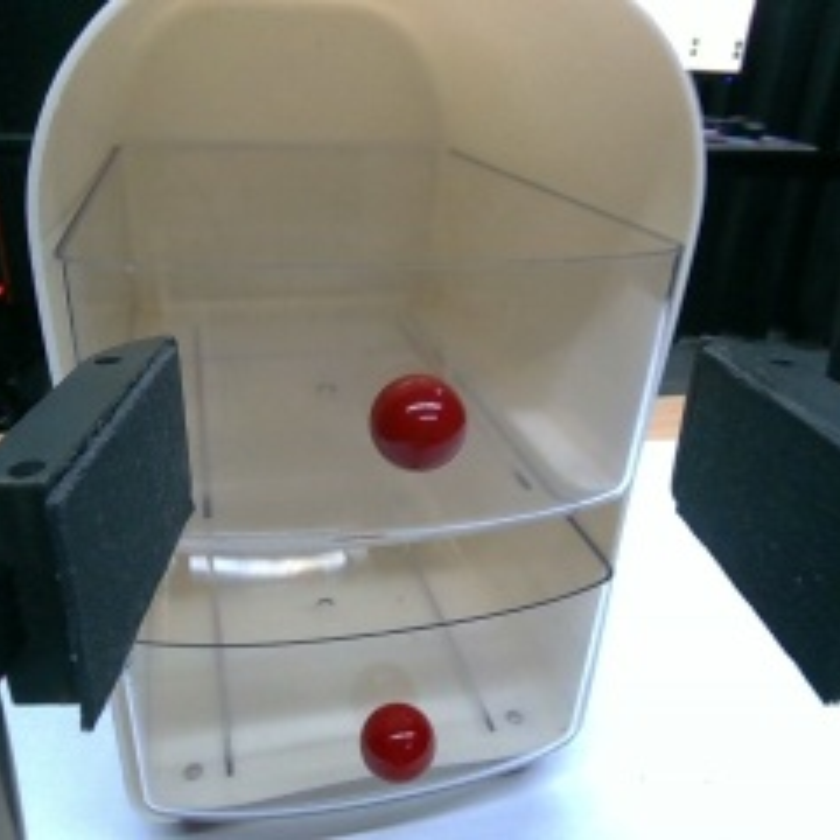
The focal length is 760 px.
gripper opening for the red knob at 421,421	17 millimeters
